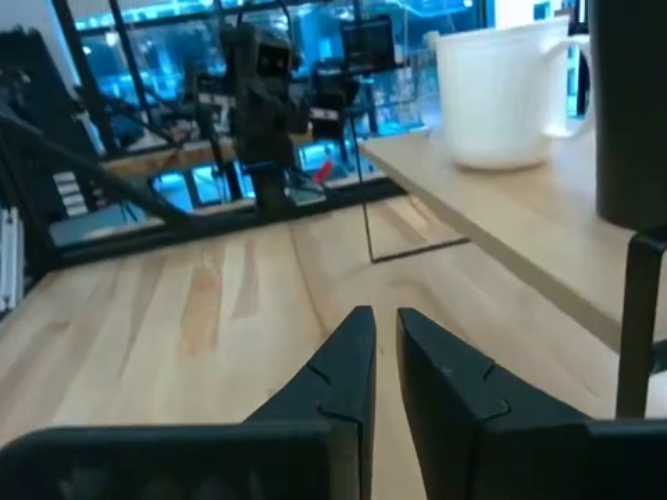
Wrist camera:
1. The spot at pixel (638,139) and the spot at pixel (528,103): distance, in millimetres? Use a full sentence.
Taking depth into account, the spot at pixel (638,139) and the spot at pixel (528,103) are 99 mm apart.
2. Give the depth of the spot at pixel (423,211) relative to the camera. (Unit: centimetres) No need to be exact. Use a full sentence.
Relative to the camera, the spot at pixel (423,211) sits at a depth of 68 cm.
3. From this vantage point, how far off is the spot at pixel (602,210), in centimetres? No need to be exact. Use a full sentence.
In this image, the depth of the spot at pixel (602,210) is roughly 21 cm.
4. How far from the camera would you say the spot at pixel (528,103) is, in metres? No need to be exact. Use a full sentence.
The camera is separated from the spot at pixel (528,103) by 0.27 m.
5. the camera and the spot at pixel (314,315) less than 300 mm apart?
No
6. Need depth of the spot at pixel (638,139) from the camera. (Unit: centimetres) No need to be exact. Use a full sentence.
The spot at pixel (638,139) is at a depth of 18 cm.
